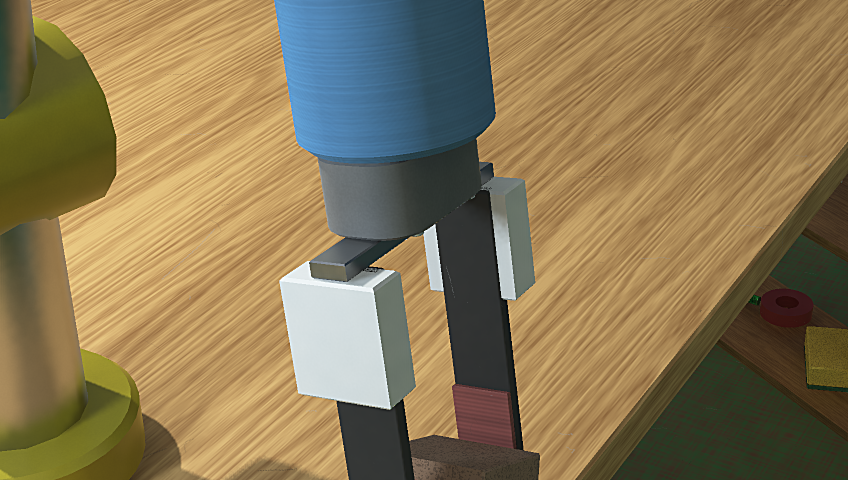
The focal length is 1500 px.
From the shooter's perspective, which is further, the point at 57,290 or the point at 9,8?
the point at 57,290

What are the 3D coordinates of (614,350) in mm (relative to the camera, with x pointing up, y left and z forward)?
(-65, -112, 879)

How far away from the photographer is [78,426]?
768mm

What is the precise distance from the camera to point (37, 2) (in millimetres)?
1396

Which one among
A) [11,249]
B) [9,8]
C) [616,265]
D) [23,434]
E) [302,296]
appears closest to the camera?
[302,296]

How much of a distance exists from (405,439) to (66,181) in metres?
0.282

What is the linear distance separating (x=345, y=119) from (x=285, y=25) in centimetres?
3.5

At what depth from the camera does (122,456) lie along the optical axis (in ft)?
2.521

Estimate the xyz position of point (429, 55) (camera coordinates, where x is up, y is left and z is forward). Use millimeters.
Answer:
(55, -2, 450)

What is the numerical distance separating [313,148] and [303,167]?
62.5cm

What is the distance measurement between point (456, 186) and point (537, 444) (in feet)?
1.126

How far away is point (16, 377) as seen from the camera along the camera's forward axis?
2.404 ft

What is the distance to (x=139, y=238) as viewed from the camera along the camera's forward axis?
100.7 centimetres

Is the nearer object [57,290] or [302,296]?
[302,296]

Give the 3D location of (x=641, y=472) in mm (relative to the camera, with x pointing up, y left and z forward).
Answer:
(-281, -263, 1818)

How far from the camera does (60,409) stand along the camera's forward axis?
2.486ft

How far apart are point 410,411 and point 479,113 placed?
38.8 centimetres

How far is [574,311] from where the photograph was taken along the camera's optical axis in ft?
3.007

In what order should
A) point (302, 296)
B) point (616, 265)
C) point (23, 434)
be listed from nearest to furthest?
point (302, 296), point (23, 434), point (616, 265)

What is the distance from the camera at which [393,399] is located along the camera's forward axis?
46.8 cm

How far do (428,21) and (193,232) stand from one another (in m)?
0.590

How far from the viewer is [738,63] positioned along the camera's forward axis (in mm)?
1238
